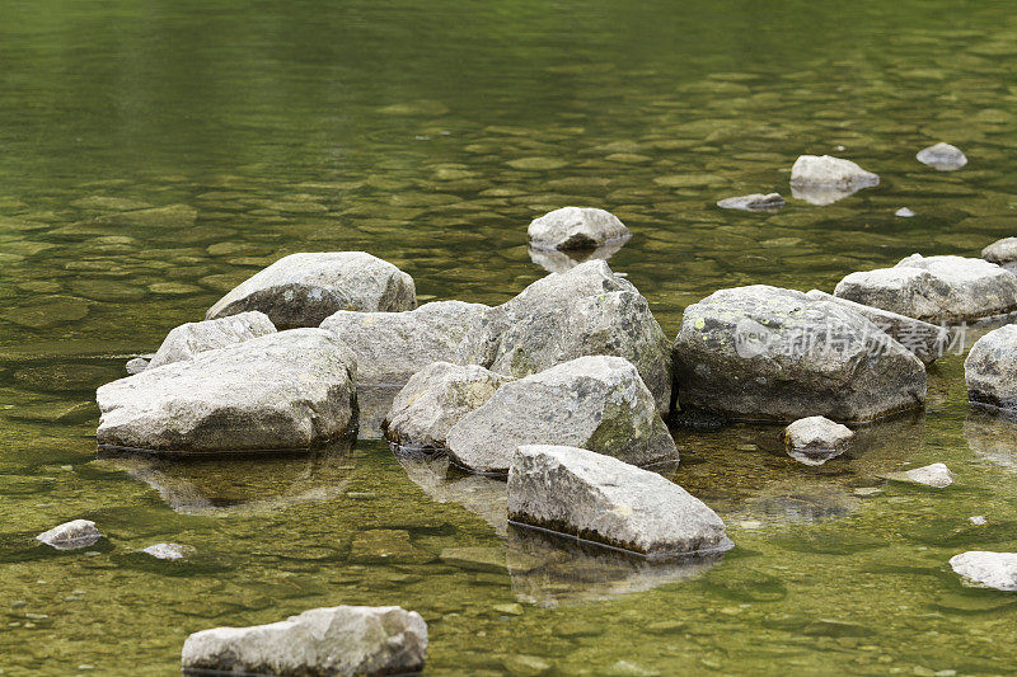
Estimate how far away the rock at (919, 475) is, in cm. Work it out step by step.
Endpoints: (885, 478), (946, 465)
Actual span ≈ 22.5 cm
Span in pixels = √((946 − 885)² + (478 − 465)²) = 62 px
Focal length ≈ 2810 px
Distance from the camera = focal length × actual span / span in pixels = 2810 × 22.5 / 62 = 1019.8 cm
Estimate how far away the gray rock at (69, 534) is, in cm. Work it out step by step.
Endpoints: (37, 539), (96, 525)
Actual span ≈ 19.1 cm
Span in pixels = √((96 − 37)² + (539 − 525)²) = 61 px
Distance from the camera = focal length × actual span / span in pixels = 2810 × 19.1 / 61 = 879.9 cm
